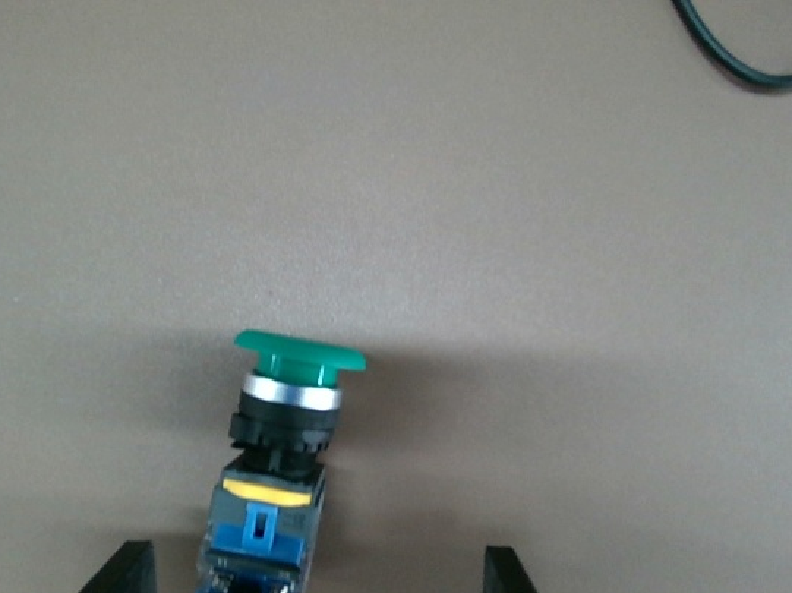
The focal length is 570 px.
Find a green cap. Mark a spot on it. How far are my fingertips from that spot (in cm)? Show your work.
Where the fingertips would meet: pixel (325, 560), depth ~ 16.4 cm
Green cap: pixel (289, 359), depth ~ 15.7 cm
Ahead = object depth - fingertip depth = 15.7 - 16.4 = -0.7 cm
Right of the fingertips ~ -0.9 cm
Down from the fingertips ~ -5.8 cm
Total distance = sqrt(ahead**2 + right**2 + down**2) = sqrt((-0.7)**2 + (-0.9)**2 + (-5.8)**2) = 5.9 cm
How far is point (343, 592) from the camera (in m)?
0.187
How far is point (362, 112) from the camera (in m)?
0.185
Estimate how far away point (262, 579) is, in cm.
15.6
